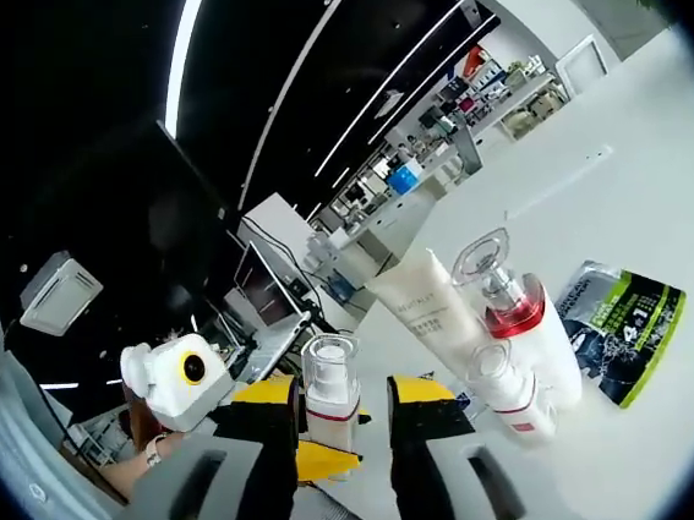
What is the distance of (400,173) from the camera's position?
8.950 ft

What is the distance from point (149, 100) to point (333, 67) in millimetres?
2406

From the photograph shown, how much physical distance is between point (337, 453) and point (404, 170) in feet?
9.69

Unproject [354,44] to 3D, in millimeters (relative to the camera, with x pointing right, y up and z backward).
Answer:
(104, 2798, -2487)

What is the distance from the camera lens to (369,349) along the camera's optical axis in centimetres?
53.6

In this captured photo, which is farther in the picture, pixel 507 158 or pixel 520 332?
pixel 507 158

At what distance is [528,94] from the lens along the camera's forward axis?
153.9 centimetres

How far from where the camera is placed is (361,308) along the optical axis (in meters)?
3.24

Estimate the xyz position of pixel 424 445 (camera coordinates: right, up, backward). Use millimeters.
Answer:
(24, -58, -63)

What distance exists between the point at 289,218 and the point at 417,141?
313.5cm

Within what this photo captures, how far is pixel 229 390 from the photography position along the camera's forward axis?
0.20 metres

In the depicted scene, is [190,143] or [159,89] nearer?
[159,89]

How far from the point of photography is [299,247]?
4.40 m

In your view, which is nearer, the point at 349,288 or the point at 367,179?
the point at 349,288

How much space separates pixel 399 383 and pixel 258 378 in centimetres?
53.4

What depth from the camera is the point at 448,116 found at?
408.8 centimetres

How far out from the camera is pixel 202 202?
20.53 inches

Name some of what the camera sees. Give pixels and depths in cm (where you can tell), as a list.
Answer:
- smaller white bottle (507, 392): 10.9 cm
- green-and-black packet (629, 324)
- red collar (513, 318): 11.7 cm
